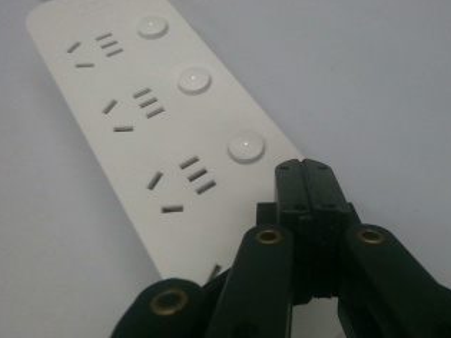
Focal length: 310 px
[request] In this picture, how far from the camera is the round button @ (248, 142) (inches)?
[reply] about 4.9 in
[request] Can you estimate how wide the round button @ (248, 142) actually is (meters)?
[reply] about 0.014 m
